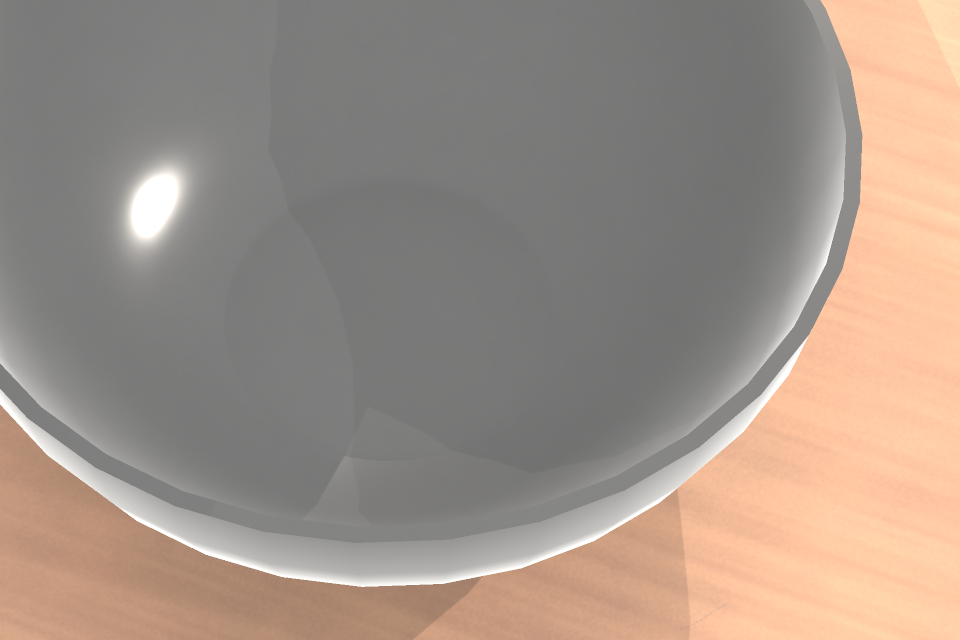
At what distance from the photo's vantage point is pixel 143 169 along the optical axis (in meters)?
0.462

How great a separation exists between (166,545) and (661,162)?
0.131 m

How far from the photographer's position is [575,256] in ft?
1.528

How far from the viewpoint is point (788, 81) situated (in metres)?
0.430

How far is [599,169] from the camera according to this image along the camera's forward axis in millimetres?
470

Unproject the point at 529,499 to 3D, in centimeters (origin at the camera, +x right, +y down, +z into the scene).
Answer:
(1.0, 3.5, 42.5)

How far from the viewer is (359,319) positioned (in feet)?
1.503

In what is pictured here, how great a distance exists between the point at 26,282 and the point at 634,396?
0.123 metres

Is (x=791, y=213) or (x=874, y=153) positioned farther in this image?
(x=874, y=153)

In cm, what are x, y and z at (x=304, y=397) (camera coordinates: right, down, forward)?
(-3.6, 1.6, 44.8)

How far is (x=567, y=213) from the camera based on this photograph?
47.1 centimetres

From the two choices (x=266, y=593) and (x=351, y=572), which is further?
(x=266, y=593)

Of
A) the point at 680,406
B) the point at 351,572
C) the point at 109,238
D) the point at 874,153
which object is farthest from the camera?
the point at 874,153

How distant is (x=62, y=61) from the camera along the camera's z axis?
44.6 centimetres

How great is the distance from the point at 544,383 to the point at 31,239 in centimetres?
10.8

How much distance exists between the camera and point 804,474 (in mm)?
445

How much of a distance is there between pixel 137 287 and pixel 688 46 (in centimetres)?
12.6
